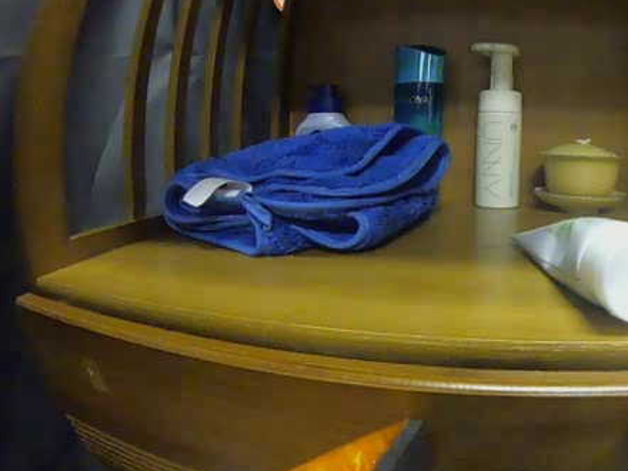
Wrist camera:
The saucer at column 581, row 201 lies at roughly 0.374 m from the camera.
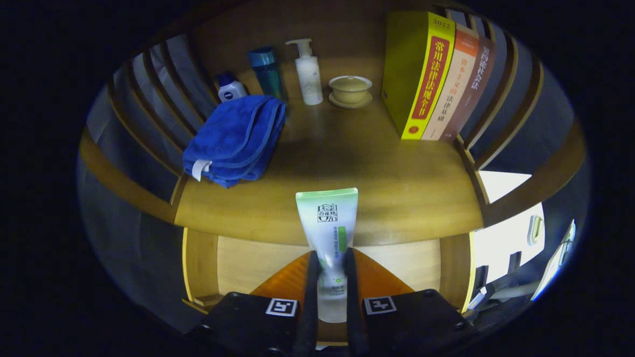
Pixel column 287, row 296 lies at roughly 0.069 m from the camera.
